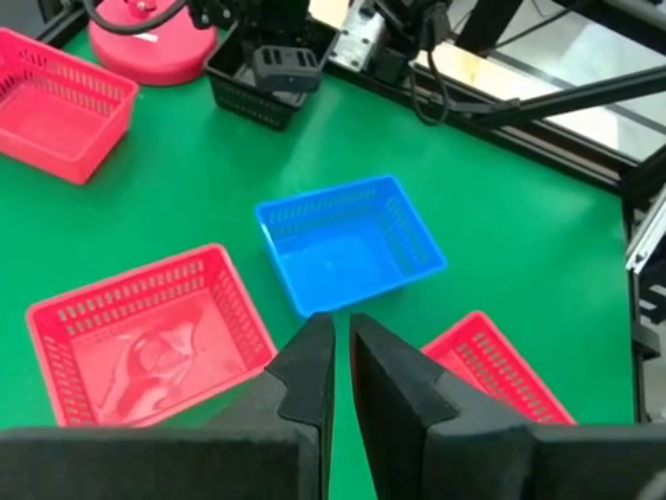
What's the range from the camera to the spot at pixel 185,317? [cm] 38.4 cm.
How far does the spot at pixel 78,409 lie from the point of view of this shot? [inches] 12.0 in.
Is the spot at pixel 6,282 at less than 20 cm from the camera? No.
